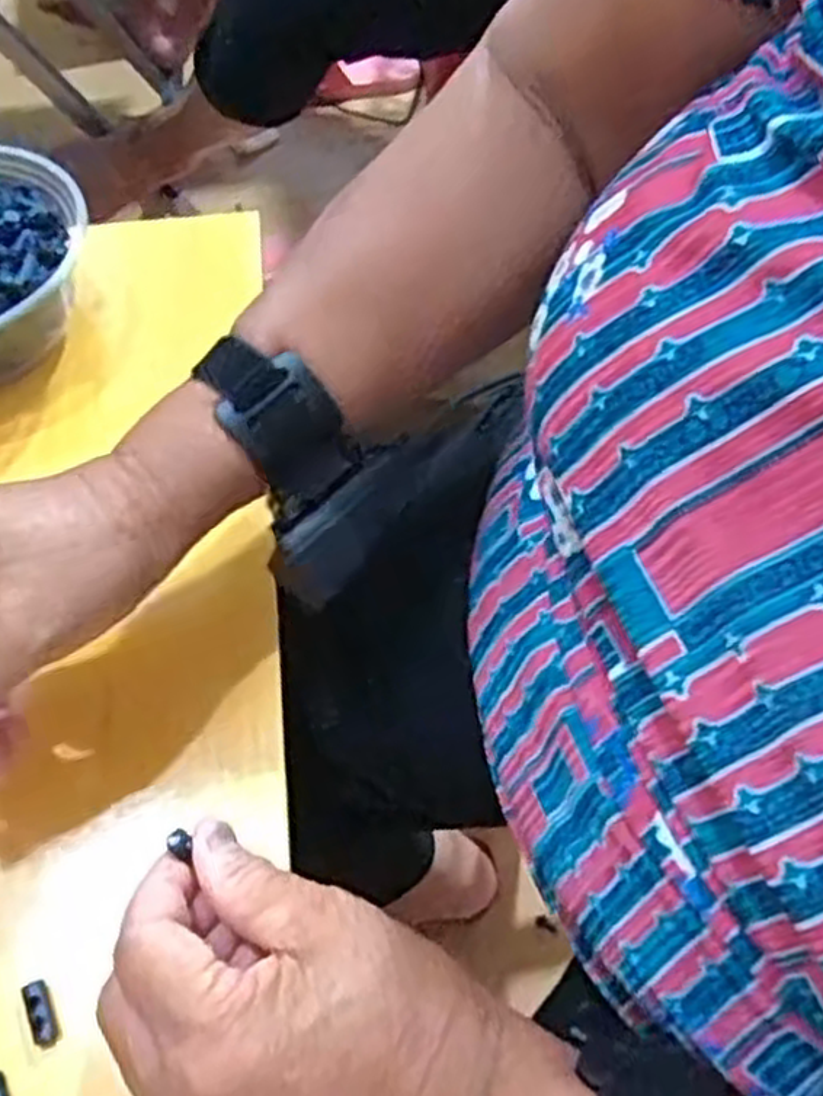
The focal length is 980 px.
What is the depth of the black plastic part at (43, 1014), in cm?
32.0
